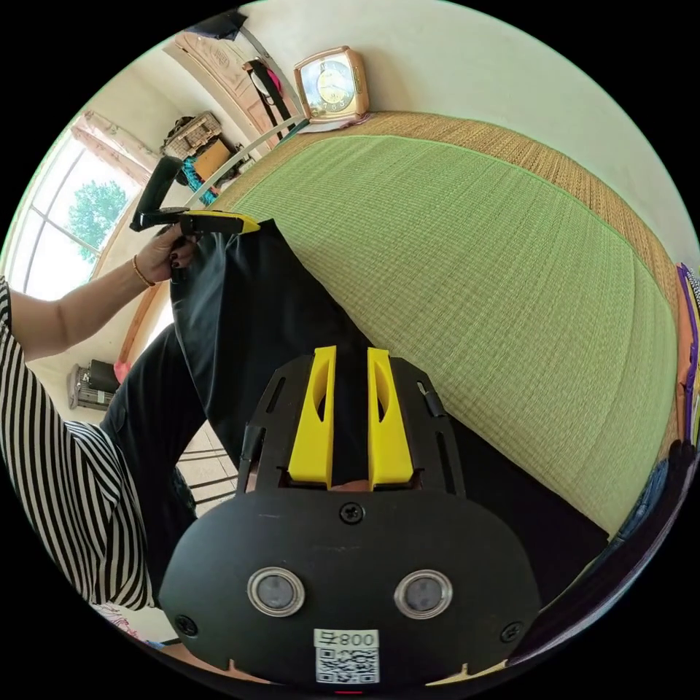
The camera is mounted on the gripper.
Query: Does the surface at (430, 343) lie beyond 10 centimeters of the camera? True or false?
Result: true
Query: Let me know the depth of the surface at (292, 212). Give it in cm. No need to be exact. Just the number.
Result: 35
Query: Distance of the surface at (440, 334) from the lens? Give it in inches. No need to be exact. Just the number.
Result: 8
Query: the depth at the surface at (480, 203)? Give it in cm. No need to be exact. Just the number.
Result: 22
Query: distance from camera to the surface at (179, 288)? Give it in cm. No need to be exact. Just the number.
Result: 38
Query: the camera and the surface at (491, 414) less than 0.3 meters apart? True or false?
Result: true
